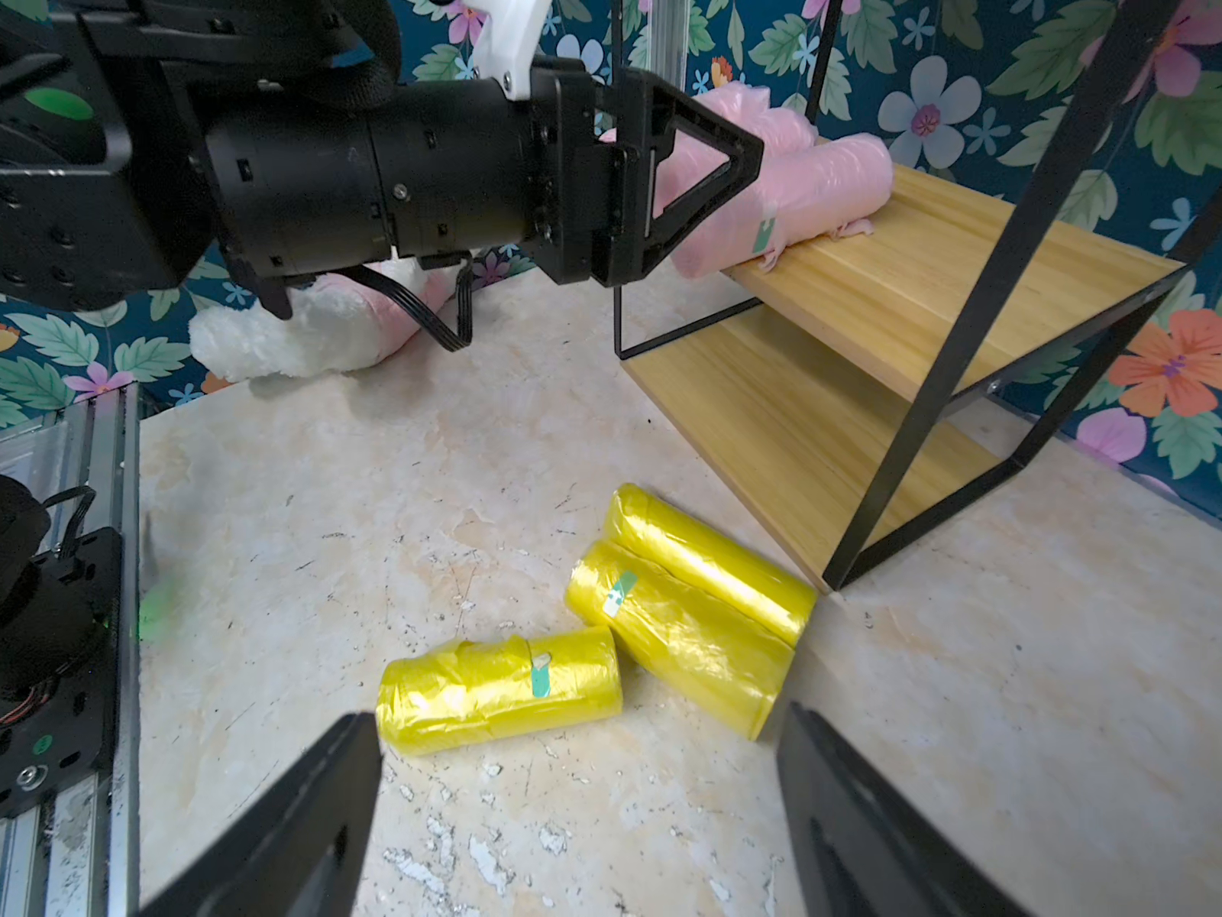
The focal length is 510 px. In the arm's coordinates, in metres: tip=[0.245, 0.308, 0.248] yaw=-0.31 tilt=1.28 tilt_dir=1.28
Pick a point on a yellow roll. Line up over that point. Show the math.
Yellow roll: at (476, 692)
Where the gripper would land: below the image
Offset right in the image ≈ -0.063 m
Offset up in the image ≈ 0.086 m
Image right, in the arm's axes = (cos(yaw), sin(yaw)) = (cos(-0.31), sin(-0.31)) = (0.952, -0.305)
Image up, in the arm's axes = (-sin(yaw), cos(yaw)) = (0.305, 0.952)
Move = offset right * image right + offset up * image up = -0.063 * (0.952, -0.305) + 0.086 * (0.305, 0.952) = (-0.034, 0.101) m
Target = tip + move = (0.245, 0.308) + (-0.034, 0.101) = (0.211, 0.409) m
Distance to move = sqrt((-0.034)^2 + 0.101^2) = 0.107 m
Lined up before the move (within 0.02 m)? 0.107 >= 0.02, so no
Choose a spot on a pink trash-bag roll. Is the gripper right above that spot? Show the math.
Pink trash-bag roll: at (813, 192)
Where the gripper would land: below the image
Offset right in the image ≈ 0.146 m
Offset up in the image ≈ 0.292 m
Image right, in the arm's axes = (cos(yaw), sin(yaw)) = (cos(-0.31), sin(-0.31)) = (0.952, -0.305)
Image up, in the arm's axes = (-sin(yaw), cos(yaw)) = (0.305, 0.952)
Move = offset right * image right + offset up * image up = 0.146 * (0.952, -0.305) + 0.292 * (0.305, 0.952) = (0.228, 0.233) m
Target = tip + move = (0.245, 0.308) + (0.228, 0.233) = (0.473, 0.541) m
Distance to move = sqrt(0.228^2 + 0.233^2) = 0.326 m
Lined up (within 0.02 m)? 0.326 >= 0.02, so no
